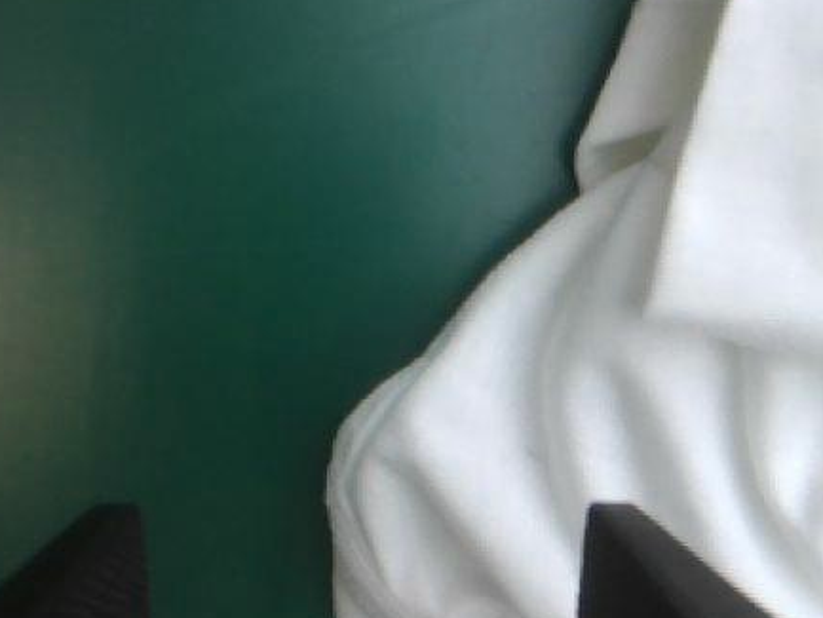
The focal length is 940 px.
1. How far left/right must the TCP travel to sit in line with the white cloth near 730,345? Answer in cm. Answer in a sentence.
The arm's lateral step to align the jaws with the white cloth near 730,345 is 6.7 cm right.
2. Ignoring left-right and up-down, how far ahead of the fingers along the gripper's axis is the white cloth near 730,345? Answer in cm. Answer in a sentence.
Measured along the approach axis, the fingertips are short of the white cloth near 730,345 by 5.9 cm.
